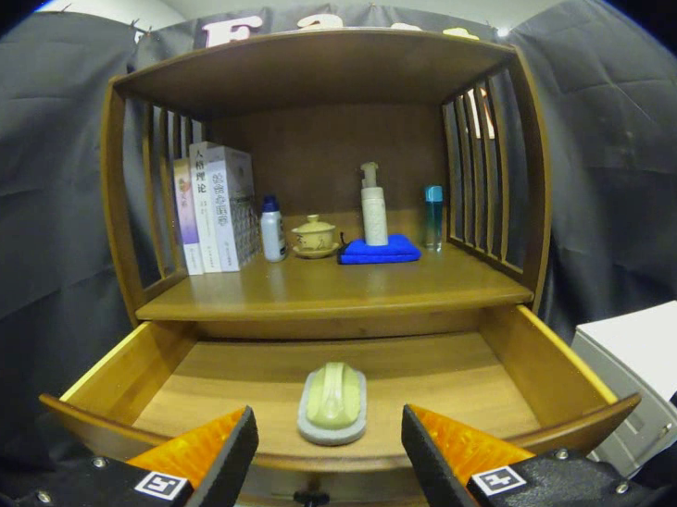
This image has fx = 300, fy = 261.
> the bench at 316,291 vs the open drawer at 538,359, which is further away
The bench.
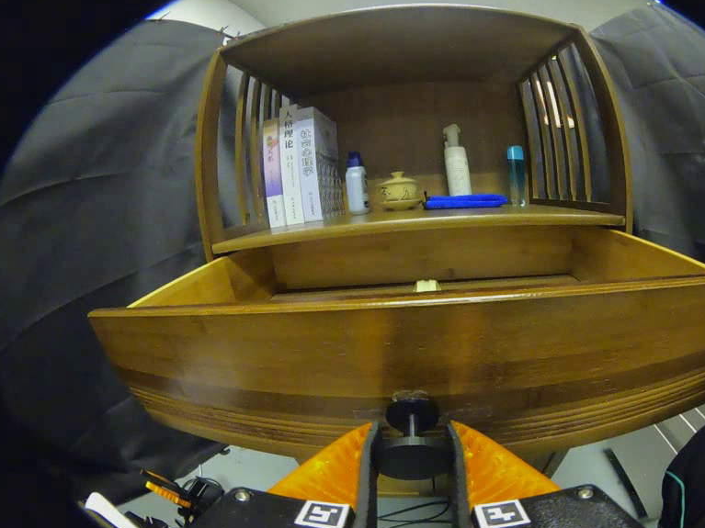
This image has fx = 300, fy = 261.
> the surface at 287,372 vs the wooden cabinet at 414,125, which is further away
The wooden cabinet at 414,125.
